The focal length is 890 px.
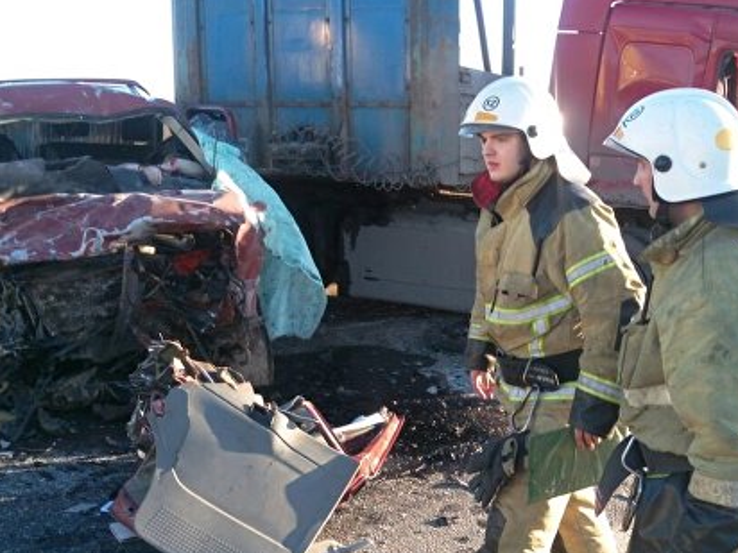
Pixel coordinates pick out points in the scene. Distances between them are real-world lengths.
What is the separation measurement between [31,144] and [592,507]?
440 centimetres

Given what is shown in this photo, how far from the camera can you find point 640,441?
209cm

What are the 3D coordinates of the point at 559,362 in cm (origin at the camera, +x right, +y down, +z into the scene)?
(57, 26, 262)

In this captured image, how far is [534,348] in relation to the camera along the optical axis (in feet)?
8.71

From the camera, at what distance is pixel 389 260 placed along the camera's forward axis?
770cm

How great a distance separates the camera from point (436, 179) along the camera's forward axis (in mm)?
6891

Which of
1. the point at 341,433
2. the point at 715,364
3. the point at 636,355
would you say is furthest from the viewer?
the point at 341,433

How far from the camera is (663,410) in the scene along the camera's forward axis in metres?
2.03

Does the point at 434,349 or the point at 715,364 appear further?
the point at 434,349

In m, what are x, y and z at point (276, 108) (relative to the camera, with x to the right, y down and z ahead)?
(-0.78, -1.43, 7.58)

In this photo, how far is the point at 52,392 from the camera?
4.79m

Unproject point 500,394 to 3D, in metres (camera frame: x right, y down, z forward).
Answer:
(0.42, 0.37, 2.79)

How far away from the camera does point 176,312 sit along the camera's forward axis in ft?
16.3

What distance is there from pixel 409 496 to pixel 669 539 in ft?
7.62

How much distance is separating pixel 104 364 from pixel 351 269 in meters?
3.29

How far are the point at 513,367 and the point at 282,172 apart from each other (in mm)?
5084

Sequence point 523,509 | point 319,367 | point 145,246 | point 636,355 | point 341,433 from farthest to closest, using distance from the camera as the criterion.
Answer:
1. point 319,367
2. point 145,246
3. point 341,433
4. point 523,509
5. point 636,355

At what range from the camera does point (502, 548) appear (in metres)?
2.57

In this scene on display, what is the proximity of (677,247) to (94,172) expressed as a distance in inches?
155

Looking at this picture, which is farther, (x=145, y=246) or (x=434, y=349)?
(x=434, y=349)

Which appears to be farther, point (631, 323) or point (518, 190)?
point (518, 190)

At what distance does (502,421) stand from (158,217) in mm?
2247

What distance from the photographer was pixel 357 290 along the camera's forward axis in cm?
795
